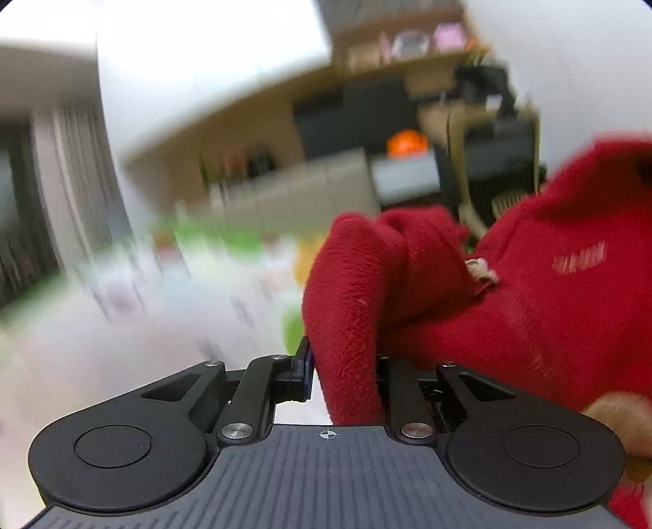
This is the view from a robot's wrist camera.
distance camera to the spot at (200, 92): 1.34 m
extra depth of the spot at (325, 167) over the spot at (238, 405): 1.25 m
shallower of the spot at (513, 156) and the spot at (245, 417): the spot at (245, 417)
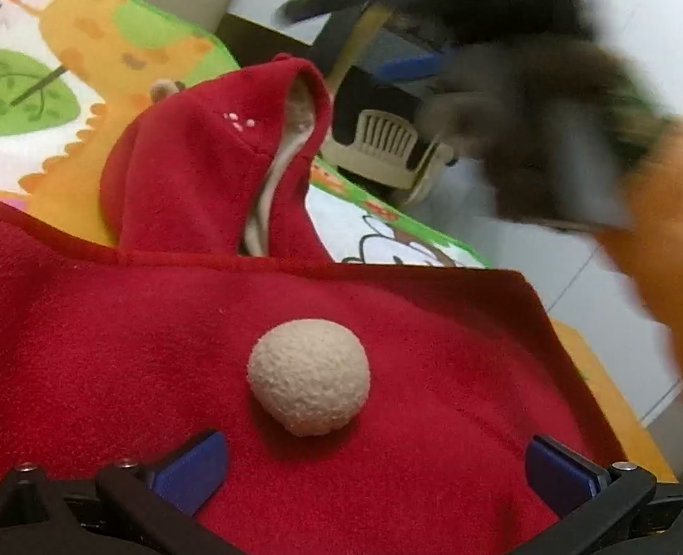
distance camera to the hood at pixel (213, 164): 0.27 m
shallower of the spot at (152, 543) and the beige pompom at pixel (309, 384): the spot at (152, 543)
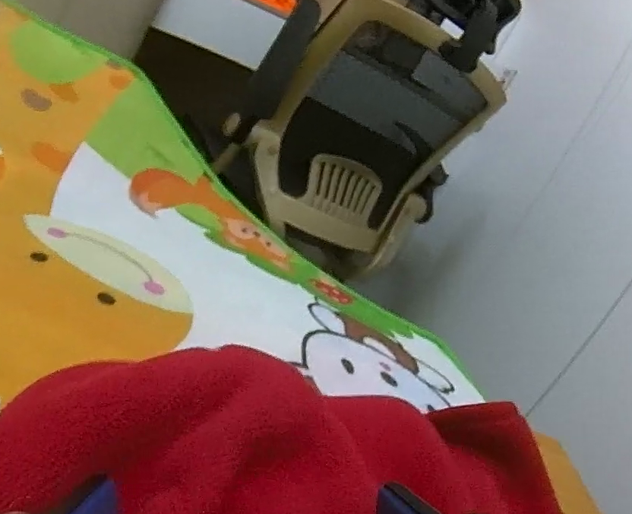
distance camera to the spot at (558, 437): 0.97 m
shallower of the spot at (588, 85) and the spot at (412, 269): the spot at (588, 85)
